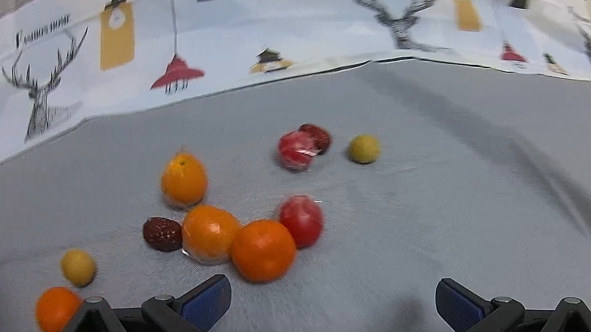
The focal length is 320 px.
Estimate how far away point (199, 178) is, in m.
0.217
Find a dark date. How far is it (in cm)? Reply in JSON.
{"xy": [162, 233], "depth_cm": 19.0}
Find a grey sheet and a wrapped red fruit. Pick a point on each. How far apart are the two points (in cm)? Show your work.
Grey sheet: at (463, 197), depth ≈ 23.6 cm
Wrapped red fruit: at (297, 150), depth ≈ 24.8 cm
Gap in the image plane ≈ 13.7 cm
Depth gap = 24.8 - 23.6 = 1.2 cm
Total distance = √(gap in the image plane² + depth gap²) = √(13.7² + 1.2²) = 13.8 cm
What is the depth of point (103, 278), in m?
0.172
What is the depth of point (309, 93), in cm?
34.9
